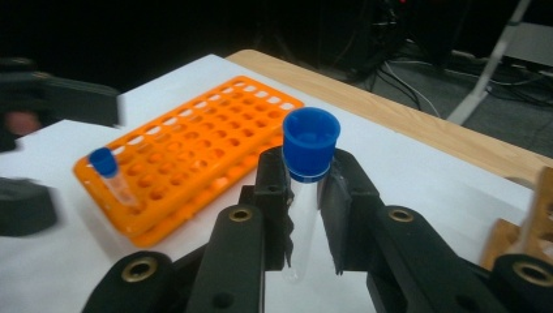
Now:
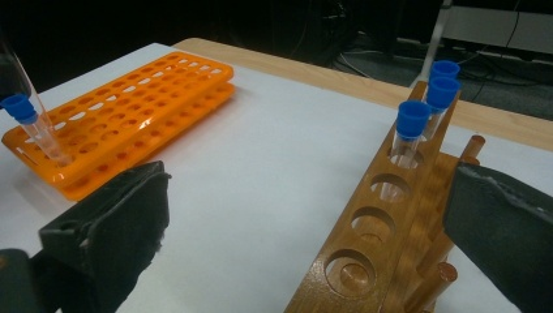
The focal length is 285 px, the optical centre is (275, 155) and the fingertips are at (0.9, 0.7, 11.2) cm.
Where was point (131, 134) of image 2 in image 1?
[203, 180]
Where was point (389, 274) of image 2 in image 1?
out of view
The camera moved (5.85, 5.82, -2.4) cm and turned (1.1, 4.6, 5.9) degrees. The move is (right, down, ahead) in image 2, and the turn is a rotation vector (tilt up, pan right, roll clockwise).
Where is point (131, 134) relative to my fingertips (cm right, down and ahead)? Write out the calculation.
In image 1: (203, 180)
Lens distortion: small
Corrected for the turn = (203, 180) rotated by (-1.1, -4.6, -5.9) degrees = (181, 195)
Shift in y = 195 − 134 = 61 px
Pixels from centre = 195 − 155 = 40 px
Depth = (focal length × move down − pixels from centre × move ahead) ÷ shift = (285 × 5.82 − 40 × (-2.4)) ÷ 61 = (1658.7 − (-96)) ÷ 61 = 1754.7 ÷ 61 = 28.8 cm
Right of the camera ≈ -14.7 cm
Down from the camera ≈ -2.1 cm
From the fingertips = (right, down, depth) − fingertips = (-14.7, -2.1, 28.8) − (0.9, 0.7, 11.2) = (-15.6, -2.8, 17.6) cm
Between the fingers? no
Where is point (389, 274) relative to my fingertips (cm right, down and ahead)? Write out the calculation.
In image 1: out of view, so can't triangulate
Depth ≈ 13.0 cm
Right of the camera = (x − centre x) × depth ÷ focal length = (389 − 275) × 13.0 ÷ 285 = 5.2 cm
Down from the camera = (y − centre y) × depth ÷ focal length = (274 − 155) × 13.0 ÷ 285 = 5.4 cm
From the fingertips = (right, down, depth) − fingertips = (5.2, 5.4, 13.0) − (0.9, 0.7, 11.2) = (4.3, 4.7, 1.8) cm
Between the fingers? no
